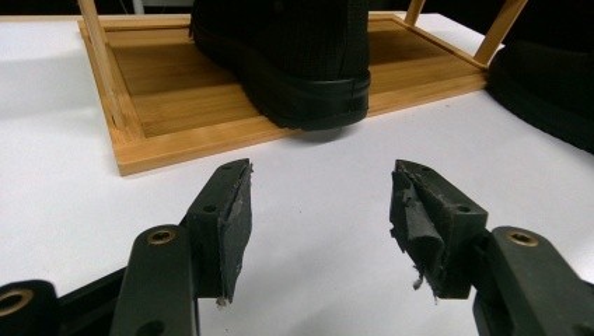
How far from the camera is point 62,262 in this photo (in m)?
0.143

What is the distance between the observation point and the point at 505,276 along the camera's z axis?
2.34 inches

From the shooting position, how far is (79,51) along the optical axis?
0.282 meters

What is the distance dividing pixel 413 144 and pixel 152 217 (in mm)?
211

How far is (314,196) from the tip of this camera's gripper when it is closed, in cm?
8.8

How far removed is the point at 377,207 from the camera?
0.667ft

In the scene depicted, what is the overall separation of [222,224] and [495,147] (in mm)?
295

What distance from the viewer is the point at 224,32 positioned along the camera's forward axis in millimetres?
271

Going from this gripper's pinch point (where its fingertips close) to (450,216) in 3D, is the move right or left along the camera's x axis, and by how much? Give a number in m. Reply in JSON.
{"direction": "right", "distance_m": 0.027}

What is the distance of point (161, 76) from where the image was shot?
267 millimetres

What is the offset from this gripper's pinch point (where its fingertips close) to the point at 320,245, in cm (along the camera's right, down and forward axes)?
(0.4, 3.7, 6.1)

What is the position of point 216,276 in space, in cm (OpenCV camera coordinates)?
(-2.0, 2.7, 7.5)

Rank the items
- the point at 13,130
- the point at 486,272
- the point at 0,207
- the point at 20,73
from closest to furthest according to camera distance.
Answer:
the point at 486,272, the point at 0,207, the point at 13,130, the point at 20,73

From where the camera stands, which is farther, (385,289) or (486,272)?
(385,289)

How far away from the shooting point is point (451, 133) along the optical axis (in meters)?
0.288

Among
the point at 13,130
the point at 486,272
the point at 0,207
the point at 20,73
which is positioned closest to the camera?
the point at 486,272

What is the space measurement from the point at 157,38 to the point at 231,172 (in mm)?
291

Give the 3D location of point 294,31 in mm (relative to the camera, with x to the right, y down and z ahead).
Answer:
(-2, -94, 207)

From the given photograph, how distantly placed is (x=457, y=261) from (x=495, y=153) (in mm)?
251

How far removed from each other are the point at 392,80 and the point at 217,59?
0.626 ft

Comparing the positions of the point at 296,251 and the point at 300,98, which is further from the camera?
the point at 300,98

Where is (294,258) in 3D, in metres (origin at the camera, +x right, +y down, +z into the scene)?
(-0.001, 0.049, 0.166)

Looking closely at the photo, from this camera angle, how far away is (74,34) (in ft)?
0.993

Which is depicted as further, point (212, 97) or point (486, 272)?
point (212, 97)

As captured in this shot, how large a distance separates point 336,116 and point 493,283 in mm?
167

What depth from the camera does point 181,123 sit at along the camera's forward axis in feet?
0.737

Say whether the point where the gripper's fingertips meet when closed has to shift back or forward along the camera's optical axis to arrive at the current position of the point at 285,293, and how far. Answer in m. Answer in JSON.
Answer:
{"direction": "forward", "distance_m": 0.038}
